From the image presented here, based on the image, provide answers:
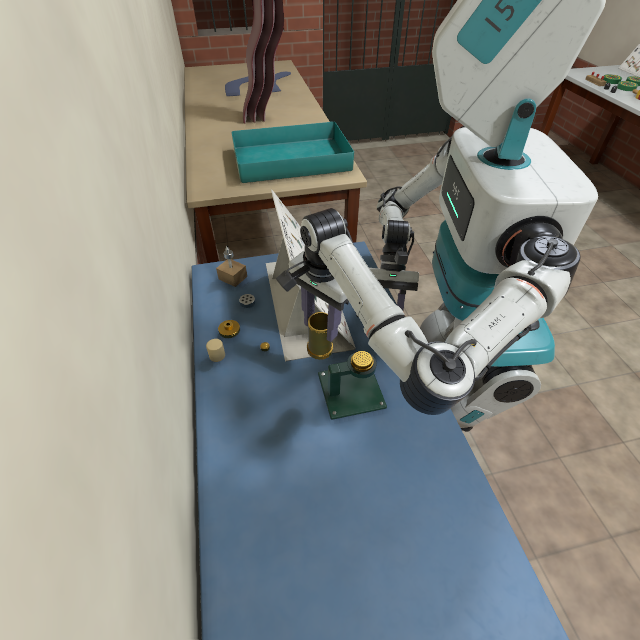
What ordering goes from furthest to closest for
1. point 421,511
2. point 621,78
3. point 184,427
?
point 621,78 > point 184,427 > point 421,511

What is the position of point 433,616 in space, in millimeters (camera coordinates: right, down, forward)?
(195, 510, 723)

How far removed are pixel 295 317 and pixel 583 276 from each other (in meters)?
2.137

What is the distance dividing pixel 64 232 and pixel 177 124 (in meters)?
1.585

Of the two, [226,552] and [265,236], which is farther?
[265,236]

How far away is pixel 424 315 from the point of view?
7.430ft

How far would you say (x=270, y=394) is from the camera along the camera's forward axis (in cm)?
103.8

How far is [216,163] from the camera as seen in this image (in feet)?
5.803

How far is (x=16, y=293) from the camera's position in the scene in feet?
1.108

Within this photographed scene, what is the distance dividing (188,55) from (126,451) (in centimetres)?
318.9

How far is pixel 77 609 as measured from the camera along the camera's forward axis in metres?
0.350

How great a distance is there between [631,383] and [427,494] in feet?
5.378

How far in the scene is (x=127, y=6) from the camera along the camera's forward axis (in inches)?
41.92

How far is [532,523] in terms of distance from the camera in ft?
5.011

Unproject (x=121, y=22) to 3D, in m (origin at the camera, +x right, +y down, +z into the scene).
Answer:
(-0.450, -0.674, 0.953)

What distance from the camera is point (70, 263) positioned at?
452 millimetres

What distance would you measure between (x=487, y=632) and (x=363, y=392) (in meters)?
0.506

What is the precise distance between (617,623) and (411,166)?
308.6 centimetres

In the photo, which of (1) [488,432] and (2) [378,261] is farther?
(2) [378,261]

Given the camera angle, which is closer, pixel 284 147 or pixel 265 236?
pixel 284 147

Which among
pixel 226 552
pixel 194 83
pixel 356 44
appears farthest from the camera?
pixel 356 44

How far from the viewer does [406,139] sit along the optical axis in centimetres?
382.7

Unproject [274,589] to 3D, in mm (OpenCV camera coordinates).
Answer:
(-81, 481, 751)
